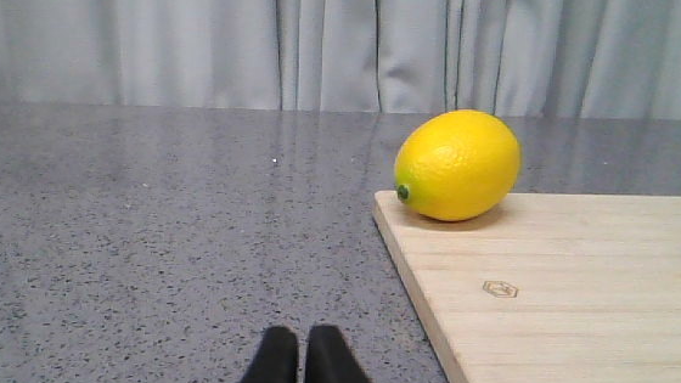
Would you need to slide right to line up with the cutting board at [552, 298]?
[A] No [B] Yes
B
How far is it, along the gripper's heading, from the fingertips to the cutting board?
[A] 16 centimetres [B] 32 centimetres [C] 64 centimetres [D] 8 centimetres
A
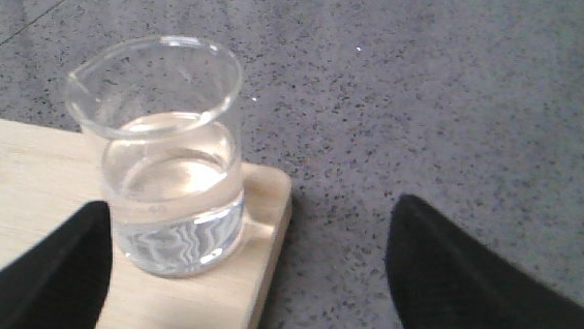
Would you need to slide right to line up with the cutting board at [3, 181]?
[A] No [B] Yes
A
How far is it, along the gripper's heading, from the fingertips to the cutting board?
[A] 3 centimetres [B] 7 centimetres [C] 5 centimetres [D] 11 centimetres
B
